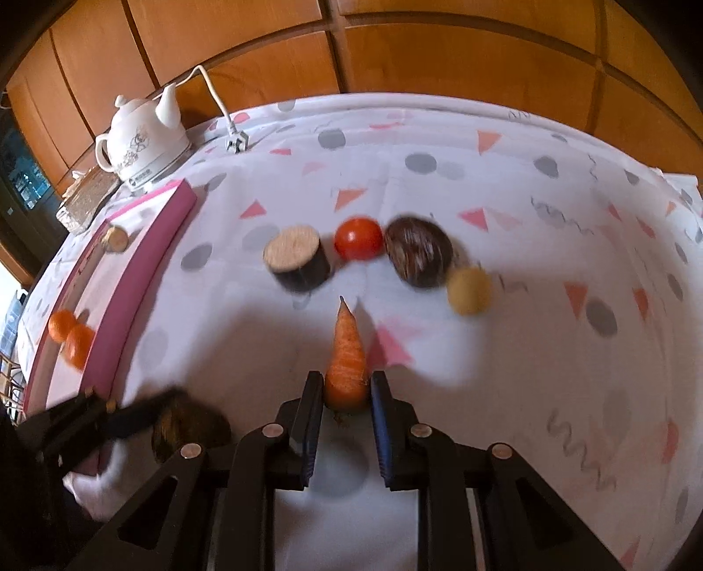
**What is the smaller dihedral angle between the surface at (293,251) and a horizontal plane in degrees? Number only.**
6

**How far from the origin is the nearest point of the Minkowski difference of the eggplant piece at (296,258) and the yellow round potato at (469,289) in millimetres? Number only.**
68

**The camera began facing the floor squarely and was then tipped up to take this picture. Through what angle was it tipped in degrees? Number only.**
37

